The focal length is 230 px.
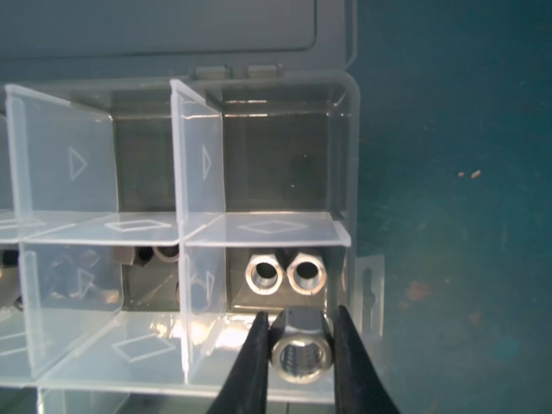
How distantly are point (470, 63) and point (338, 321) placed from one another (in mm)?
158

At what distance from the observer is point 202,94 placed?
11.8 cm

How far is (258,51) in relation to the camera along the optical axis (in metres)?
0.139

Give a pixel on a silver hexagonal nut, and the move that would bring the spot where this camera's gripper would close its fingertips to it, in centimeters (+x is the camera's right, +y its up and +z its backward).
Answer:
(299,353), offset (-0.2, 0.3, 1.8)

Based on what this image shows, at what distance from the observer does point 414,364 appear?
0.510 ft

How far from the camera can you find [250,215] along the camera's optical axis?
151 mm

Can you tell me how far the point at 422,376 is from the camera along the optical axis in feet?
0.512

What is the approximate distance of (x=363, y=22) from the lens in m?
0.132

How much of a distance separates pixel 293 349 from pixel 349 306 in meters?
0.052

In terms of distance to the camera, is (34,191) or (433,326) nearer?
(34,191)

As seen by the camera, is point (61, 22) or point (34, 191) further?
point (61, 22)

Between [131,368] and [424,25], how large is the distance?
0.236m

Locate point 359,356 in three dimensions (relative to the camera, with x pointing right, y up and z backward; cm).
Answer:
(2.2, -3.7, -6.1)

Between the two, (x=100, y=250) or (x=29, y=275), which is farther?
(x=100, y=250)

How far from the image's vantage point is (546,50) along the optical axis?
12.5 cm

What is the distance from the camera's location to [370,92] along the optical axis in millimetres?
137

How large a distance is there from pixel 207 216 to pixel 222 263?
3.7 cm

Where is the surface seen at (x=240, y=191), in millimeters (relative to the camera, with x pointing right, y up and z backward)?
(-23, 9, -152)
